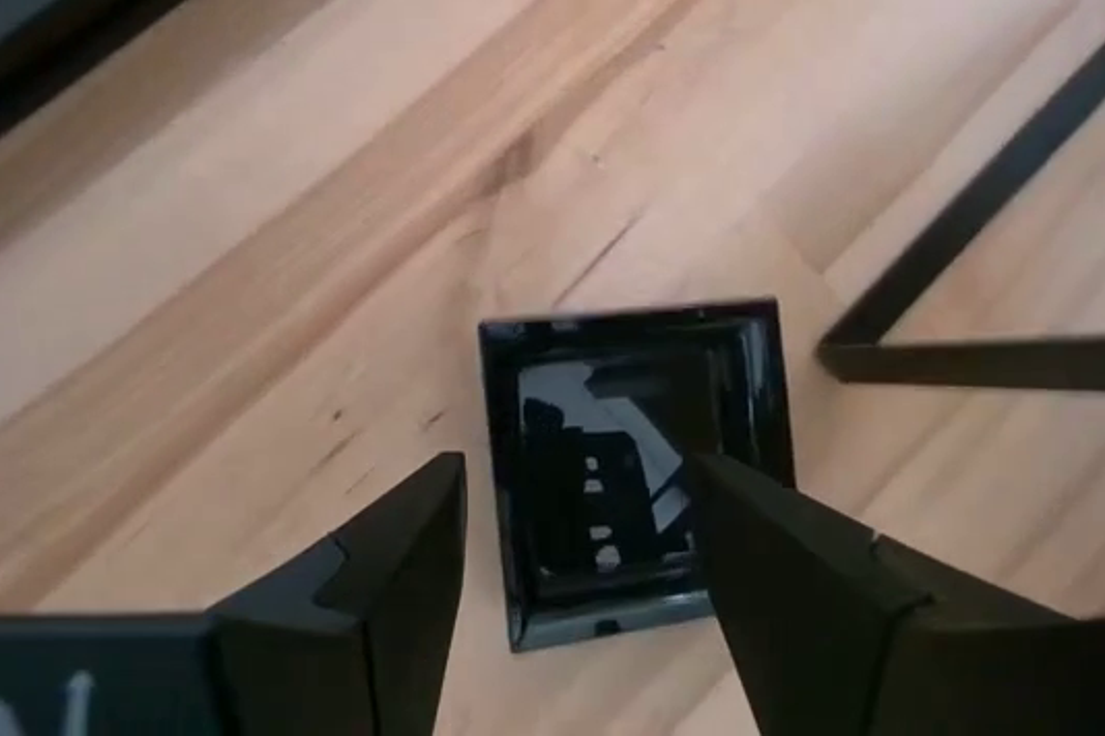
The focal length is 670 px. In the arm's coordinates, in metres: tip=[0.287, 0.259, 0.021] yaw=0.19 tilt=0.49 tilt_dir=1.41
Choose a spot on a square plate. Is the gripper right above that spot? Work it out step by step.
Square plate: pixel (634, 387)
Where the gripper would land: (548, 477)
Offset right in the picture ≈ 0.019 m
Offset up in the picture ≈ 0.018 m
Picture right, in the arm's axes = (cos(yaw), sin(yaw)) = (cos(0.19), sin(0.19)) = (0.982, 0.189)
Picture up, in the arm's axes = (-sin(yaw), cos(yaw)) = (-0.189, 0.982)
Move = offset right × picture right + offset up × picture up = 0.019 × (0.982, 0.189) + 0.018 × (-0.189, 0.982) = (0.015, 0.021) m
Goal = tip + move = (0.287, 0.259) + (0.015, 0.021) = (0.302, 0.280) m
Distance to move = √(0.015² + 0.021²) = 0.026 m
Lined up (within 0.02 m)? 0.026 ≥ 0.02, so no
